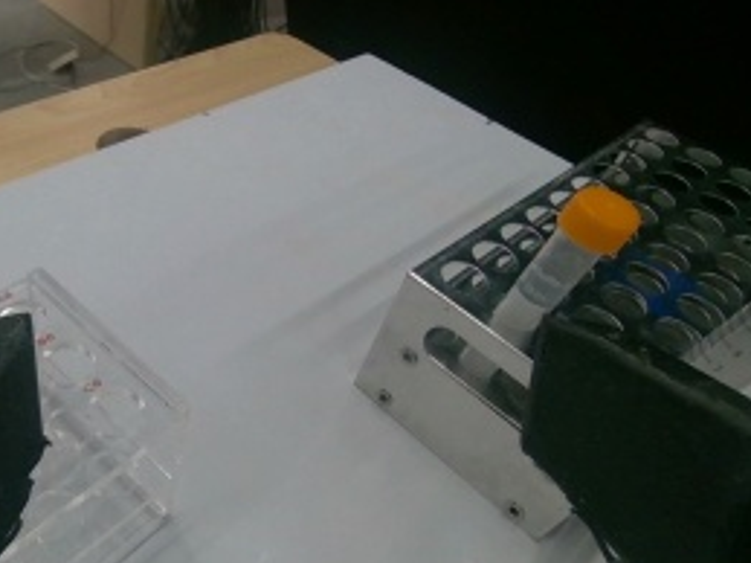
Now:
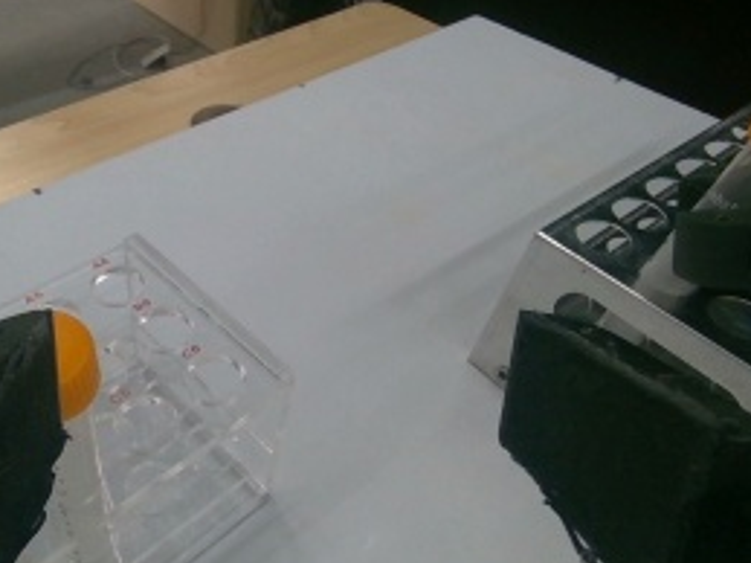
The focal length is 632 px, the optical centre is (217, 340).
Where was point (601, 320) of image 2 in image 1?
[464, 352]
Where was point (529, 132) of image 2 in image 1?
[412, 167]
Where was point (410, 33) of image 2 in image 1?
[309, 66]
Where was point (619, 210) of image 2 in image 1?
[477, 252]
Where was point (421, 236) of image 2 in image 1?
[314, 265]
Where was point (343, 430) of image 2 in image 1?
[239, 452]
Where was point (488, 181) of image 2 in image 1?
[375, 213]
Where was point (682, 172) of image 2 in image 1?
[531, 218]
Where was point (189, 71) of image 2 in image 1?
[96, 91]
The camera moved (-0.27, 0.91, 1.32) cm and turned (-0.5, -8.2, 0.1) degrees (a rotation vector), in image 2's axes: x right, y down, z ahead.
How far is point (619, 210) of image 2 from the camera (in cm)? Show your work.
Match in image 1: (477, 252)
Lens distortion: small
Without the rotation = (477, 252) rotated by (0.5, 8.2, -0.1) degrees = (590, 239)
Parallax in x = 590 - 619 = -29 px
Pixels from centre = 590 - 217 = 373 px
Depth = (focal length * move right - pixels from centre * move ahead) / parallax = (632 * (-0.27) - 373 * 1.32) / (-29) = (-170.64 - 492.36) / (-29) = -663 / (-29) = 22.9 cm
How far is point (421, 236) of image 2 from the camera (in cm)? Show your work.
Match in image 1: (314, 265)
Lens distortion: small
Without the rotation = (314, 265) rotated by (0.5, 8.2, -0.1) degrees = (409, 257)
Parallax in y = 257 - 236 = 21 px
Pixels from centre = 257 - 340 = -83 px
Depth = (focal length * move down - pixels from centre * move ahead) / parallax = (632 * 0.91 - (-83) * 1.32) / 21 = (575.12 - (-109.56)) / 21 = 684.68 / 21 = 32.6 cm
